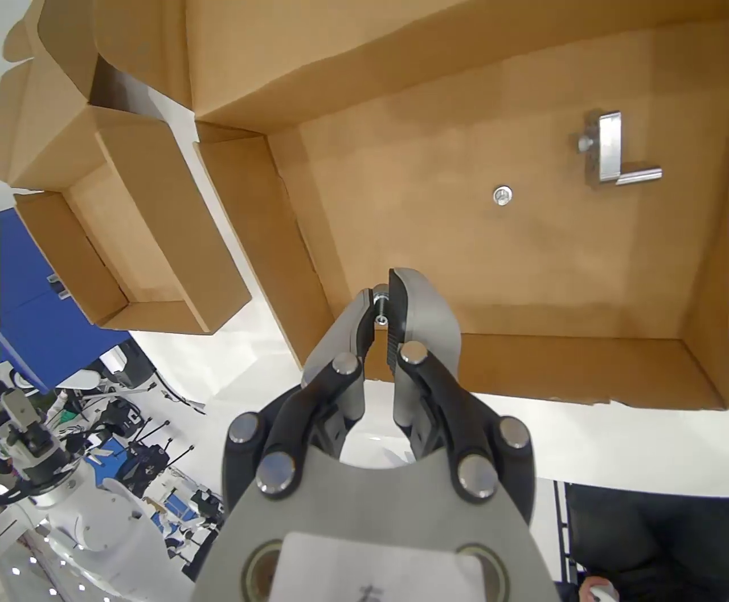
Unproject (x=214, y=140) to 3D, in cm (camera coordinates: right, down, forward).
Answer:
(-11.3, -10.1, 17.9)

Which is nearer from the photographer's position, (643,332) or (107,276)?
(643,332)

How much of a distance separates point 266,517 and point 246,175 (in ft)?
0.706

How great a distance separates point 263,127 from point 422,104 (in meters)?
0.120

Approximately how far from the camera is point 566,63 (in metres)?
0.146

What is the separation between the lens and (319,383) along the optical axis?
8.1 centimetres

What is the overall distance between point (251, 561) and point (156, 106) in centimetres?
35.9

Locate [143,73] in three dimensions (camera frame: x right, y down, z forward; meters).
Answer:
(-0.134, -0.121, 0.137)

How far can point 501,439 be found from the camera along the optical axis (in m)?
0.067

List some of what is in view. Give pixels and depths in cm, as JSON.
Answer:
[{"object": "L-shaped bracket", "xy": [613, 150], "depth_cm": 14.1}, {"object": "round nut", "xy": [502, 195], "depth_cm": 18.8}]

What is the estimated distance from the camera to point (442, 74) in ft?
0.536

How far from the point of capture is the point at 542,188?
0.180 metres

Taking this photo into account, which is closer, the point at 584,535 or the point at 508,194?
the point at 508,194

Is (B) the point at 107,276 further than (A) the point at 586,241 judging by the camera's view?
Yes

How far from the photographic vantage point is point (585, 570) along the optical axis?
0.709 metres

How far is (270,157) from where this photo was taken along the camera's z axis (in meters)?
0.227

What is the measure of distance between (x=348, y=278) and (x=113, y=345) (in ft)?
4.138

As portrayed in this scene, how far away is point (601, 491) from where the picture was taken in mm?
634
